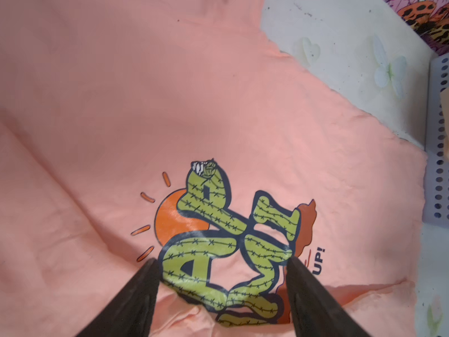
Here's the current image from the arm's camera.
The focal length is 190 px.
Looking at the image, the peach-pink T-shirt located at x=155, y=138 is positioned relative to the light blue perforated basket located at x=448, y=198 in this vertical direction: up.
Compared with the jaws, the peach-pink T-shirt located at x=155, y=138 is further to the left in the image.
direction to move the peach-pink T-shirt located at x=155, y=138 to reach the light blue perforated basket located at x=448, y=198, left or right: right
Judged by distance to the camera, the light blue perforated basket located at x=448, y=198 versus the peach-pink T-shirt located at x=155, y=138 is farther.
